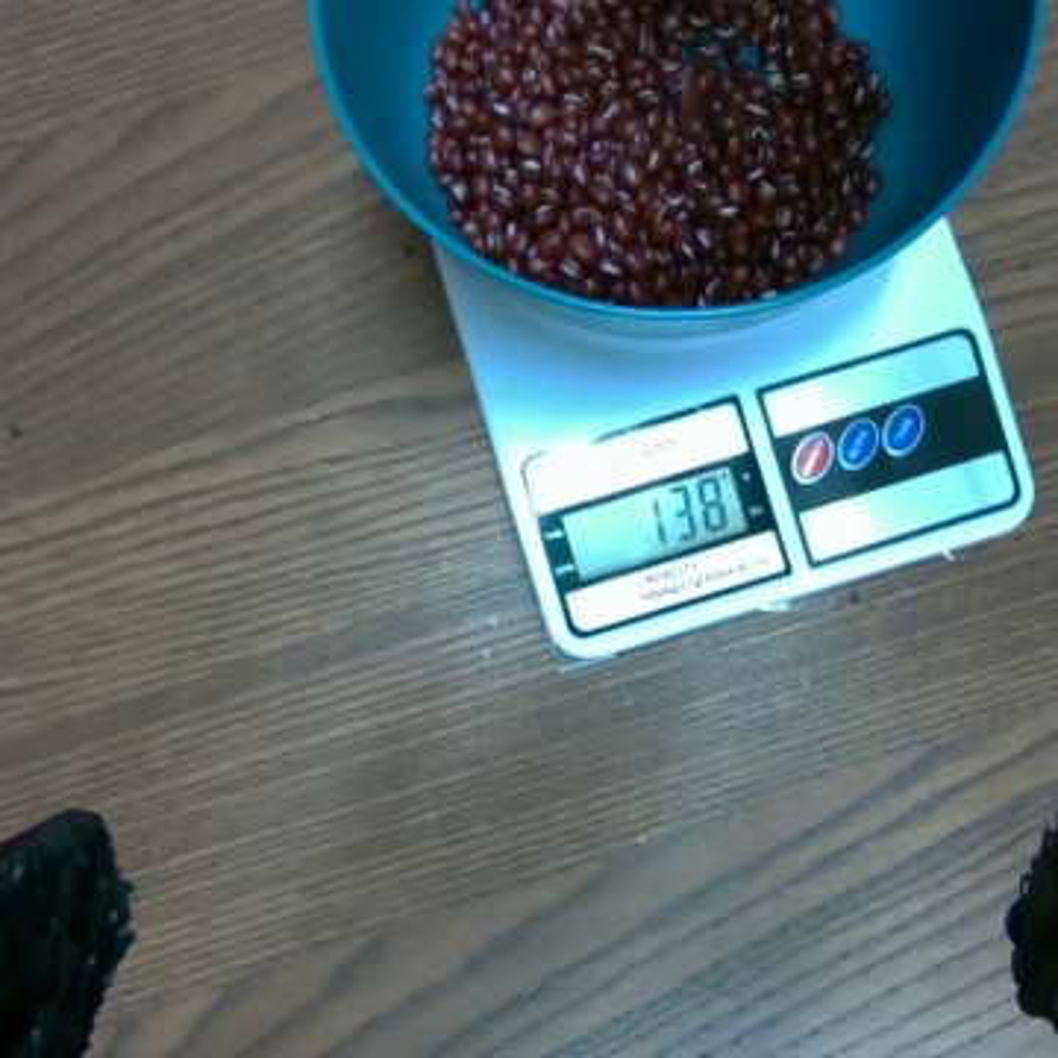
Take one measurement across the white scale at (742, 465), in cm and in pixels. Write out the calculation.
Physical span ≈ 15.1 cm
Edges: (502, 461), (984, 319)
Apparent span = √((984 - 502)² + (461 - 319)²) = 502 px
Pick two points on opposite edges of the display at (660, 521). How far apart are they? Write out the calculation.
Physical span ≈ 5.0 cm
Edges: (574, 550), (736, 497)
Apparent span = √((736 - 574)² + (550 - 497)²) = 170 px
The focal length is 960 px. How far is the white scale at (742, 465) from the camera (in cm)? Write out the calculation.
Distance from the camera = focal length · physical span / apparent span = 960 · 15.1 / 502 = 28.9 cm
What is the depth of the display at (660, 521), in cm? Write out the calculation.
Distance from the camera = focal length · physical span / apparent span = 960 · 5.0 / 170 = 28.2 cm
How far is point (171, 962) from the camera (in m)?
0.28
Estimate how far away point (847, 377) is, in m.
0.28
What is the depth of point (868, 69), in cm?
26.4
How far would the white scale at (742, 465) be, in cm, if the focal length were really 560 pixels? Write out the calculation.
Distance from the camera = focal length · physical span / apparent span = 560 · 15.1 / 502 = 16.8 cm
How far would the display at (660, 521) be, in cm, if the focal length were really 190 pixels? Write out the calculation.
Distance from the camera = focal length · physical span / apparent span = 190 · 5.0 / 170 = 5.6 cm
